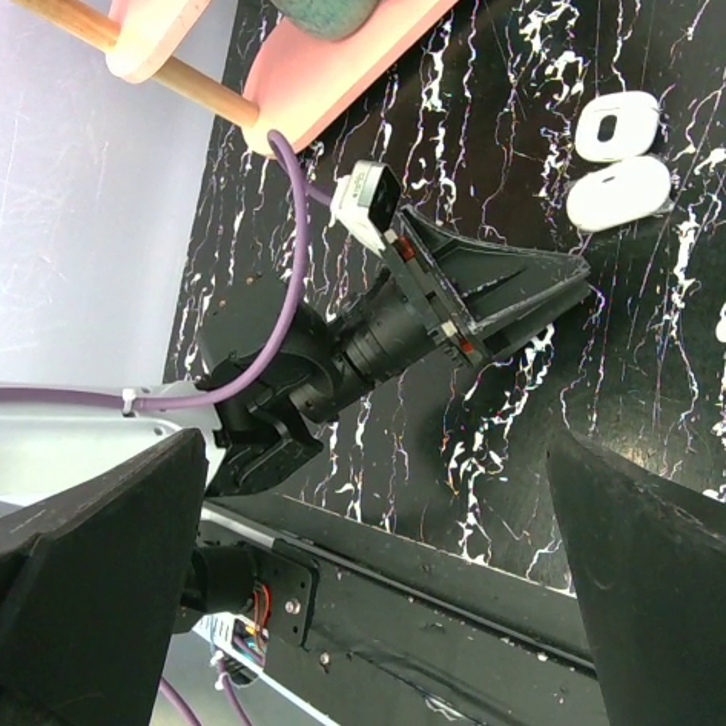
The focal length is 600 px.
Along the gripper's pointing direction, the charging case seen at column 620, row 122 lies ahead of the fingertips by 29.4 cm.
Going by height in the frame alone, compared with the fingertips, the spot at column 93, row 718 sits lower.
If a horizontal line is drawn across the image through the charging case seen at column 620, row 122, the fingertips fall below it.
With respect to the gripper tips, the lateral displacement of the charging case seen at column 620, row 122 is 16.2 cm to the right.
